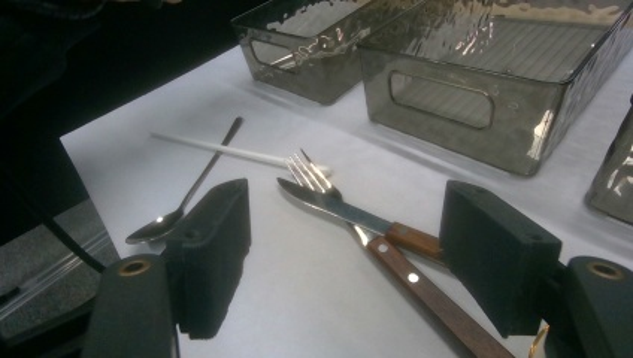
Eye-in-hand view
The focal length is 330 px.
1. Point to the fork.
414,281
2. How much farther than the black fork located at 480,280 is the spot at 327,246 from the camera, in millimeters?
No black fork in view
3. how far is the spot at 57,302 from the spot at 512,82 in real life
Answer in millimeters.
1367
